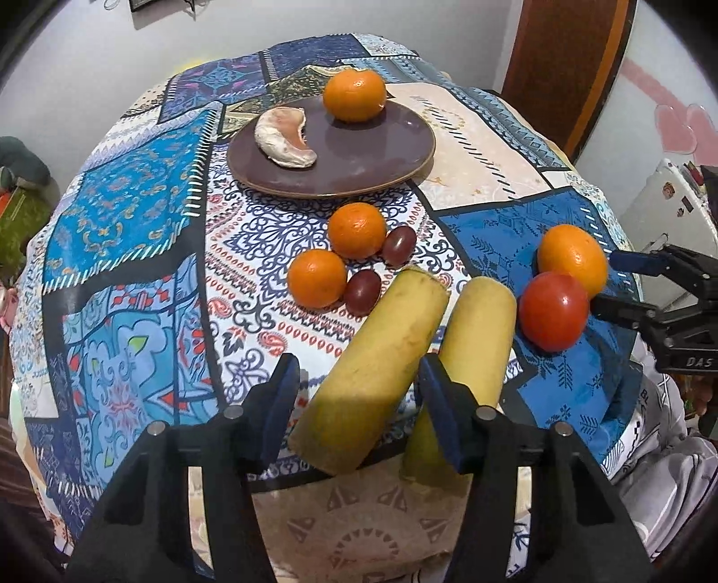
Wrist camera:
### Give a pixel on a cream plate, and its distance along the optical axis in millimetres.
I can't see the cream plate here.

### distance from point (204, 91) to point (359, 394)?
About 514 mm, straight-line.

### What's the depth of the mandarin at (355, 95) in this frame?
About 217 mm from the camera.

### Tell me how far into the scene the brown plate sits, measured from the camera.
Roughly 205 mm from the viewpoint.

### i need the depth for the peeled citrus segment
Roughly 211 mm from the viewpoint.

